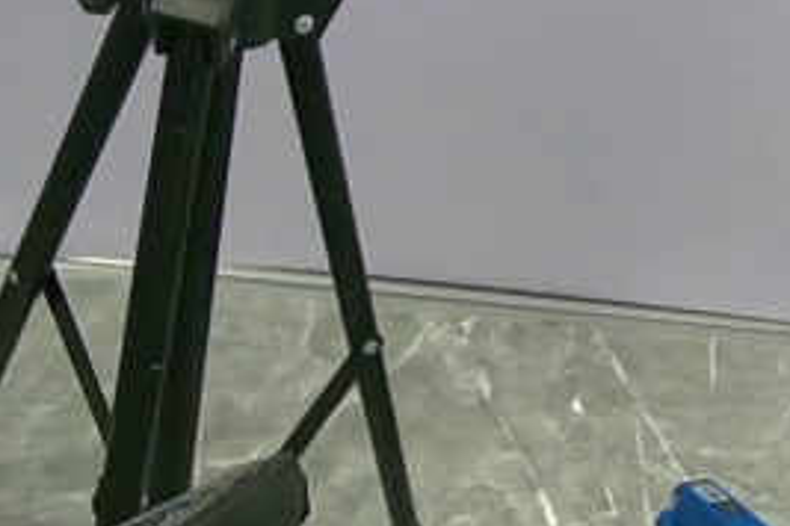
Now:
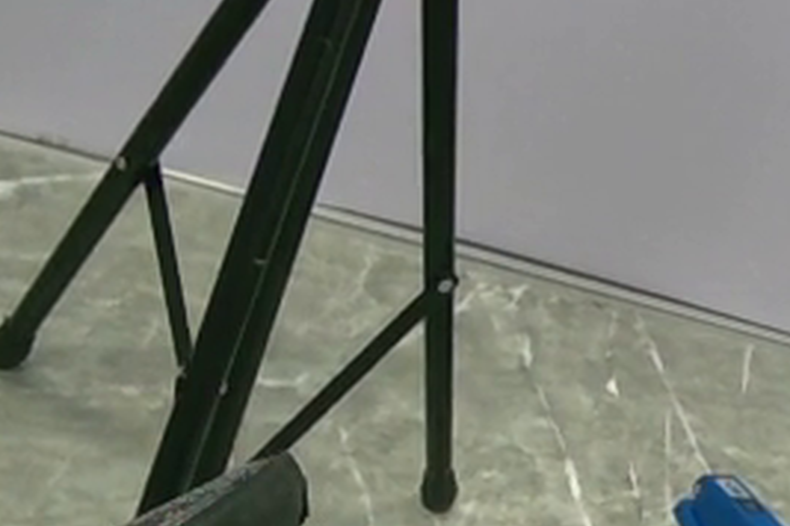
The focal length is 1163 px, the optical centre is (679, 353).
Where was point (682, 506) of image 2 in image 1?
[662, 518]
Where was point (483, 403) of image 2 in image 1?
[447, 446]
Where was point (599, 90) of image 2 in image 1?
[516, 108]
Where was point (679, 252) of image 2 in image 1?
[626, 257]
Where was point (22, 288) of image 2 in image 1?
out of view
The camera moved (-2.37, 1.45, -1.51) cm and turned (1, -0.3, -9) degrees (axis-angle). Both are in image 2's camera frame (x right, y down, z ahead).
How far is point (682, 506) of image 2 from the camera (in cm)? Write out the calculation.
Match in image 1: (662, 518)
Lens distortion: small
Without the rotation = (662, 518) rotated by (-1, 0.3, 9) degrees = (641, 534)
Parallax in x = 641 - 682 = -41 px
Pixels from centre = 641 - 679 = -38 px
Depth = (focal length · move right - pixels from centre · move ahead) / parallax = (1163 · (-2.37) - (-38) · (-1.51)) / (-41) = (-2756.31 - 57.38) / (-41) = -2813.69 / (-41) = 68.6 cm
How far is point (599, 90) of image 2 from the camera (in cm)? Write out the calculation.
Match in image 1: (516, 108)
Lens distortion: small
Without the rotation = (516, 108) rotated by (-1, 0.3, 9) degrees = (561, 107)
Parallax in x = 561 - 599 = -38 px
Pixels from centre = 561 - 679 = -118 px
Depth = (focal length · move right - pixels from centre · move ahead) / parallax = (1163 · (-2.37) - (-118) · (-1.51)) / (-38) = (-2756.31 - 178.18) / (-38) = -2934.49 / (-38) = 77.2 cm
